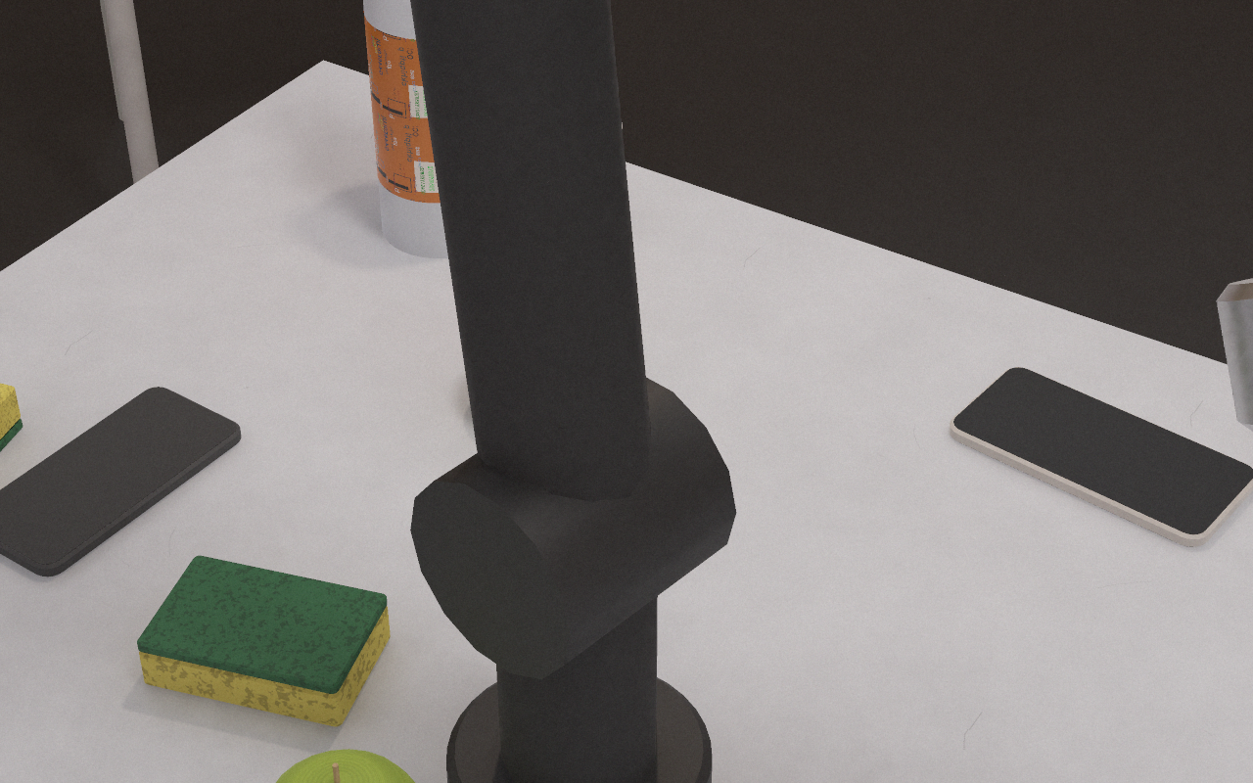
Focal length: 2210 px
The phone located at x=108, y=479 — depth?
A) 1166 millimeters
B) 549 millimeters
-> A
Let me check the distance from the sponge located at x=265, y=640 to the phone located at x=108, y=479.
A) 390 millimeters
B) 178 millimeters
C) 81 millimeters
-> B
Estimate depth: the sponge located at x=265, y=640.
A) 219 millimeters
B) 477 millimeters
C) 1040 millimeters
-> C
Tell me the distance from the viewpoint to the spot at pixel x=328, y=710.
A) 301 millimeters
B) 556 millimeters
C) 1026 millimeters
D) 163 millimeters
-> C
